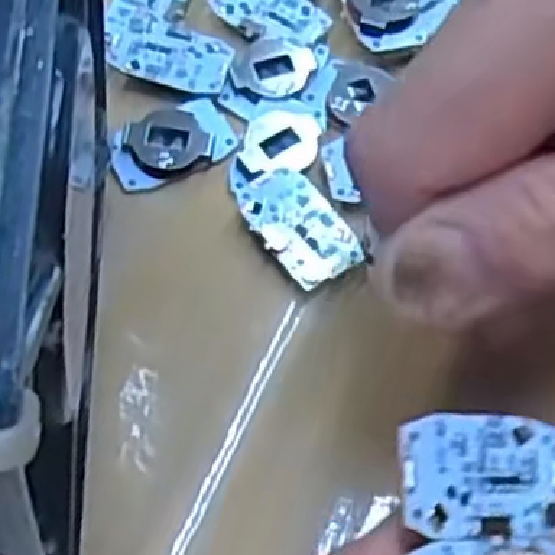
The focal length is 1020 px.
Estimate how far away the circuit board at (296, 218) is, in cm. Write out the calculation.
Edge pixels: (235, 161), (335, 278)
Physical size ≈ 3.5 cm
Size in pixels = sqrt((335 - 235)^2 + (278 - 161)^2) = 154 px
Distance = focal length * physical size / size in pixels = 1020 * 3.5 / 154 = 23.2 cm
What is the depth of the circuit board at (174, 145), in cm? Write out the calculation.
Edge pixels: (111, 168), (228, 119)
Physical size ≈ 3.0 cm
Size in pixels = sqrt((228 - 111)^2 + (168 - 119)^2) = 127 px
Distance = focal length * physical size / size in pixels = 1020 * 3.0 / 127 = 24.1 cm
